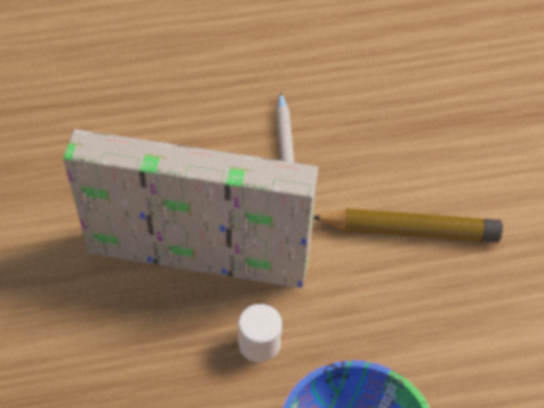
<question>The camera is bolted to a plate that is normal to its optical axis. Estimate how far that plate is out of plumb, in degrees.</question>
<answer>55°</answer>
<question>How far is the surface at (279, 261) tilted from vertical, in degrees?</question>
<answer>0°</answer>
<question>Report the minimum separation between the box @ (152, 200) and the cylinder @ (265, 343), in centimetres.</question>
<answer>3.6 centimeters</answer>
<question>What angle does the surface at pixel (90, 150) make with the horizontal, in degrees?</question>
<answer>0°</answer>
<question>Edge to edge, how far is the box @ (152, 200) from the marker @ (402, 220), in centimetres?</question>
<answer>3.1 centimeters</answer>
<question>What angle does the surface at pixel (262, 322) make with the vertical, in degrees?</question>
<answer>90°</answer>
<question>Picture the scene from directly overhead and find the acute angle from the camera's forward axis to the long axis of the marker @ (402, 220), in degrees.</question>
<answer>87°</answer>
